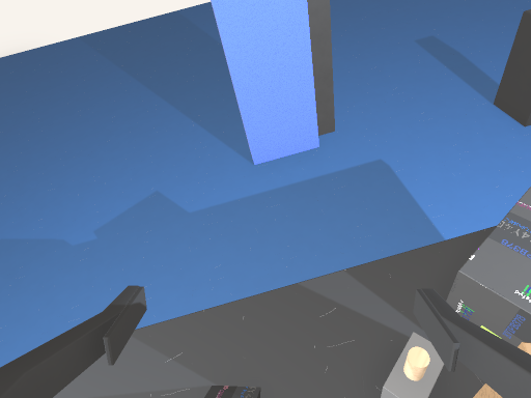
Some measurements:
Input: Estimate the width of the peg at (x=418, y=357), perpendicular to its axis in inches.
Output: 0.8
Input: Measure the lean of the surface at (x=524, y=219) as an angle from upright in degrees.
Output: 90
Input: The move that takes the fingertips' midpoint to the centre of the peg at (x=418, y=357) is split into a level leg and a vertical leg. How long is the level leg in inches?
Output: 4.6
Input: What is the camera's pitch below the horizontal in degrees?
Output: 45
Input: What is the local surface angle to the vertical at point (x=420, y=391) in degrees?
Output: 90
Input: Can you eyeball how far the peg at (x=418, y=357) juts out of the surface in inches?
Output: 1.6
